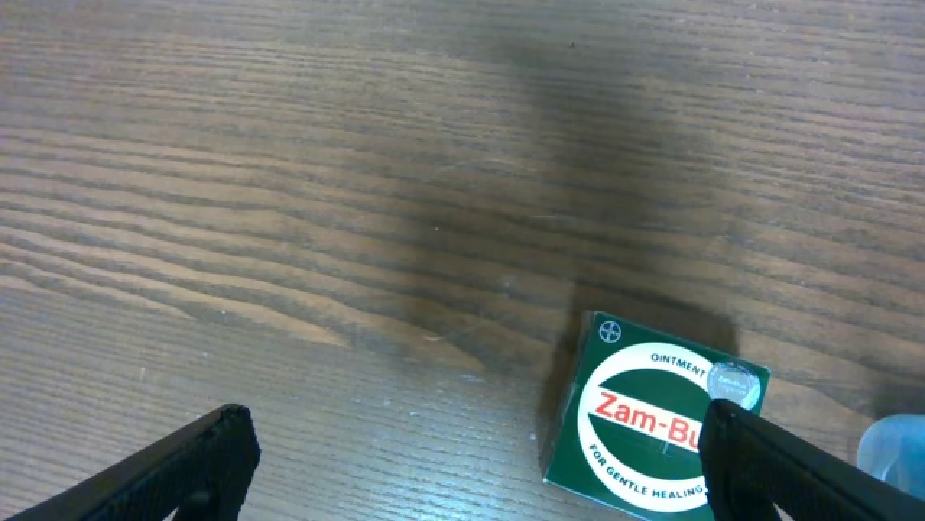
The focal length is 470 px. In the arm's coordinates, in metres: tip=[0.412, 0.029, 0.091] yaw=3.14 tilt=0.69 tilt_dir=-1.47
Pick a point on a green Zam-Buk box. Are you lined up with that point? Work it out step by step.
Green Zam-Buk box: at (651, 377)
Spot straight below the gripper: (483, 400)
Offset right in the picture ≈ 0.059 m
Offset up in the picture ≈ 0.010 m
Picture right, in the arm's axes = (cos(yaw), sin(yaw)) = (cos(3.14), sin(3.14)) = (-1.000, 0.002)
Picture up, in the arm's axes = (-sin(yaw), cos(yaw)) = (-0.002, -1.000)
Move = offset right × picture right + offset up × picture up = 0.059 × (-1.000, 0.002) + 0.010 × (-0.002, -1.000) = (-0.059, -0.010) m
Target = tip + move = (0.412, 0.029) + (-0.059, -0.010) = (0.353, 0.019) m
Distance to move = √((-0.059)² + (-0.010)²) = 0.060 m
Lined up (within 0.02 m)? 0.060 ≥ 0.02, so no
